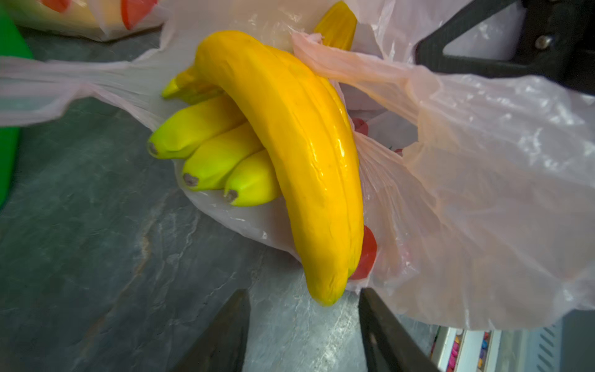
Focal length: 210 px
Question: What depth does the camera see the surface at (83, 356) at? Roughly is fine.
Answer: 15 cm

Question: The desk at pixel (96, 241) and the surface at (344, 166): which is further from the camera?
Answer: the desk at pixel (96, 241)

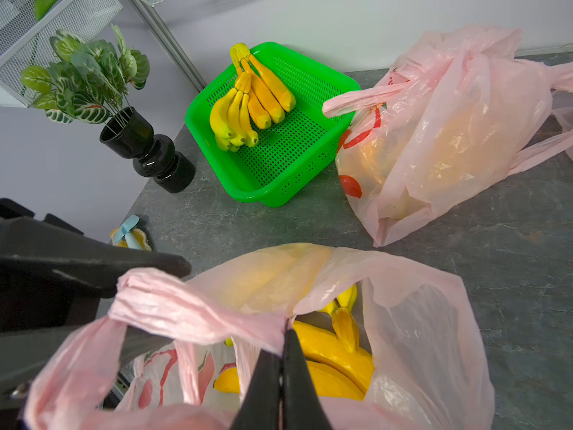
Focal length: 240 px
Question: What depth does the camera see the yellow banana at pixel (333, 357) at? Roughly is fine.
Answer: 27 cm

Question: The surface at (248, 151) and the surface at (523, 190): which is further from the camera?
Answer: the surface at (248, 151)

